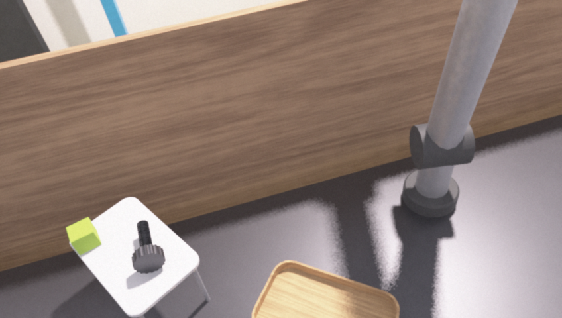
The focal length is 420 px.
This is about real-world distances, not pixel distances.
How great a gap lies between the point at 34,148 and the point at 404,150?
78.4 centimetres

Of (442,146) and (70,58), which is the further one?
(442,146)

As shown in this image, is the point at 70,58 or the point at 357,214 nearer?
the point at 70,58

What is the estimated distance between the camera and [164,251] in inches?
26.50

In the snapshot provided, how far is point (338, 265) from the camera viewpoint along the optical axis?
2.556ft

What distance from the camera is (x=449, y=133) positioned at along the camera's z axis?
69.4 cm

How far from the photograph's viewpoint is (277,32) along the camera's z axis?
2.373ft

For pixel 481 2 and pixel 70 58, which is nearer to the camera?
pixel 481 2

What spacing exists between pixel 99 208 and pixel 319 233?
18.05 inches

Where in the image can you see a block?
(83, 236)

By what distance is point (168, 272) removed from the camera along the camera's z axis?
644 mm

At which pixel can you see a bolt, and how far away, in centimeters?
(147, 252), 61.8 centimeters

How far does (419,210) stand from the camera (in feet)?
2.72

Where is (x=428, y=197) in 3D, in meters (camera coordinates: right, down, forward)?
(0.289, 0.075, 0.824)

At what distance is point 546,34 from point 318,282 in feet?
2.32

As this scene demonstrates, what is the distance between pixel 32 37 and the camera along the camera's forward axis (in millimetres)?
2426

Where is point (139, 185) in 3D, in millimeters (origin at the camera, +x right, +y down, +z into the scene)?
(-291, 54, 865)

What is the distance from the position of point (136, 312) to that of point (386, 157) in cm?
65.8

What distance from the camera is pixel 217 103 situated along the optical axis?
0.78 meters
